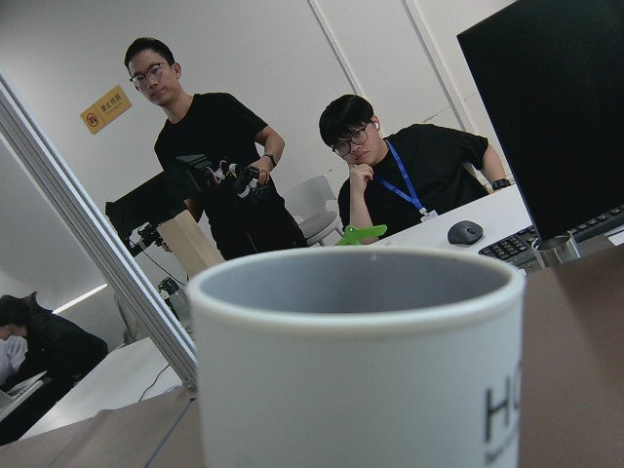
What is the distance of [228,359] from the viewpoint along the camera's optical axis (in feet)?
0.313

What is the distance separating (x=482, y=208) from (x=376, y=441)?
1255 millimetres

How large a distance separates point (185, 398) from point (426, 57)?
2.075 m

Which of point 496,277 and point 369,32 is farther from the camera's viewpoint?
point 369,32

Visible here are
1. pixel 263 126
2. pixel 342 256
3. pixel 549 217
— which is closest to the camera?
pixel 342 256

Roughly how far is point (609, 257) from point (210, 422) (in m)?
0.644

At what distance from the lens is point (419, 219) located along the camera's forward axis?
1.523m

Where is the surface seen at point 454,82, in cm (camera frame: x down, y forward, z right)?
(-78.4, 235.4, 73.9)

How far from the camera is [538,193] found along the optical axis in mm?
632

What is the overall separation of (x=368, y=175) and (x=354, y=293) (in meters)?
1.423

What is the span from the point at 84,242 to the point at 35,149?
181mm

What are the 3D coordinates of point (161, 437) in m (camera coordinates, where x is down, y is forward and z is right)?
(0.376, 0.826, -0.278)

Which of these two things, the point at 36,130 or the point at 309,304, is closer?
the point at 309,304

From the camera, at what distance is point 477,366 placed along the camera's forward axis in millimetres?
93

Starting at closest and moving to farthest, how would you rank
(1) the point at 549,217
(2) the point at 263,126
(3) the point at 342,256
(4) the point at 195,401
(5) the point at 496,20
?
(3) the point at 342,256 < (5) the point at 496,20 < (1) the point at 549,217 < (4) the point at 195,401 < (2) the point at 263,126

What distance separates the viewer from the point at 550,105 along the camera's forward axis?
0.598 meters

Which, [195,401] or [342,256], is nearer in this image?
[342,256]

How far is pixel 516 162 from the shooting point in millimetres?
619

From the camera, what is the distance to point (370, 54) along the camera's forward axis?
7.876ft

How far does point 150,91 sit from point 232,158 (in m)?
0.428

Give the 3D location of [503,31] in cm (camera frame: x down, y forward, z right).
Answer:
(-25.5, 57.0, 24.1)

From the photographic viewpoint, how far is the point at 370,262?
15.1cm

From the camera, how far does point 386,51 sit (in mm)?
2377
